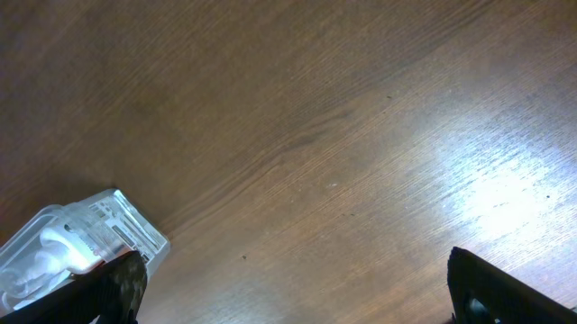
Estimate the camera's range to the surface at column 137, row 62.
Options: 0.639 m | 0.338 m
0.338 m
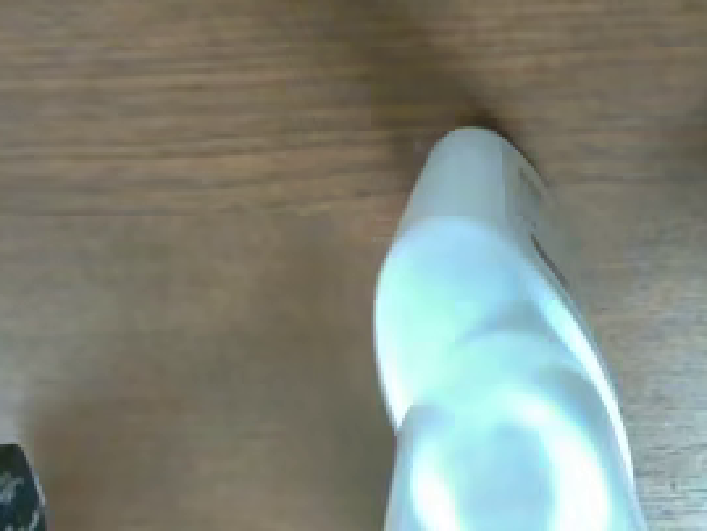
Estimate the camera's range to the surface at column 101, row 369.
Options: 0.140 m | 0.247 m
0.247 m
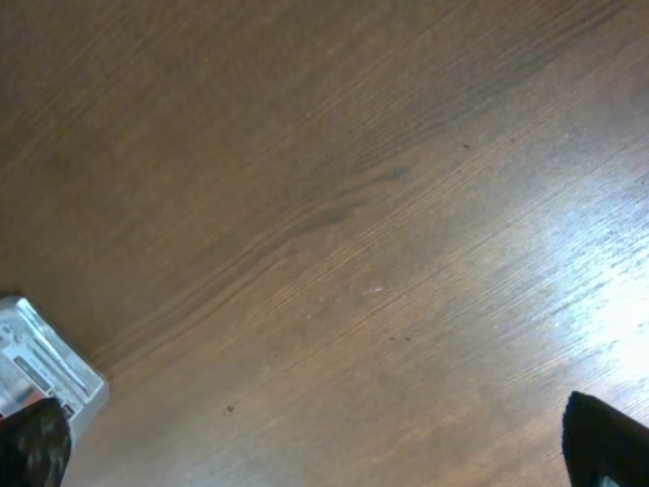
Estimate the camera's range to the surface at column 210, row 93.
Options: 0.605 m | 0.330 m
0.330 m
